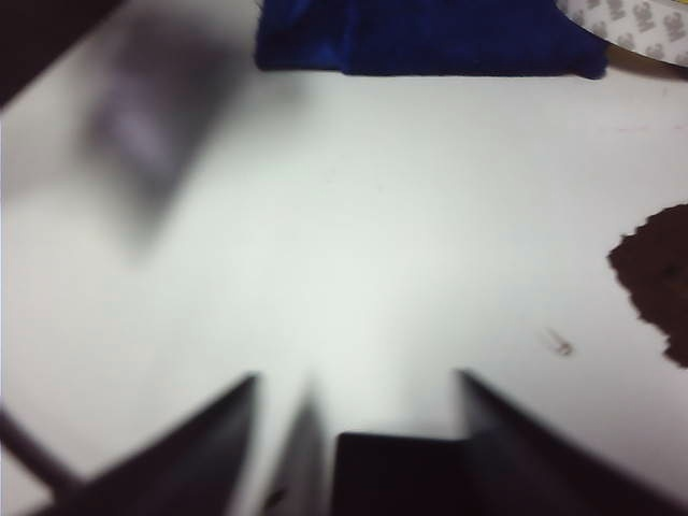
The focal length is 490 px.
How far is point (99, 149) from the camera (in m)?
0.247
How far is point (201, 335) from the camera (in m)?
0.168
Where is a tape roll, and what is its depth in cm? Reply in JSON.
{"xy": [650, 27], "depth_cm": 25.8}
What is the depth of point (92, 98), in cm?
28.4
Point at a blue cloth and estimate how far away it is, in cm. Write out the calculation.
Location: (349, 37)
Edge pixels: (257, 34), (600, 39)
Apparent size = √((600 - 257)² + (39 - 34)²) = 343 px
Actual size ≈ 20.4 cm
Depth = focal length × actual size / apparent size = 490 × 20.4 / 343 = 29.1 cm
